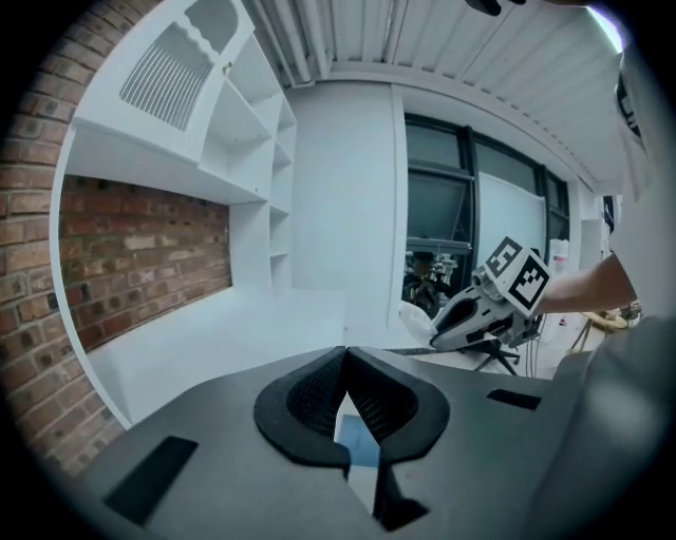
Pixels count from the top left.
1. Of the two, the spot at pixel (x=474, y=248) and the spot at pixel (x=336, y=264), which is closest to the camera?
the spot at pixel (x=336, y=264)
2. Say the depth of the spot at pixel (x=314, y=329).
0.56 m
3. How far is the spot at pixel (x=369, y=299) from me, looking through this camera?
1.35 m
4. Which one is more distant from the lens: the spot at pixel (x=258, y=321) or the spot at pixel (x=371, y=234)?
the spot at pixel (x=371, y=234)
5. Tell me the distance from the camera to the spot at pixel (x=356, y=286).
1.32 m
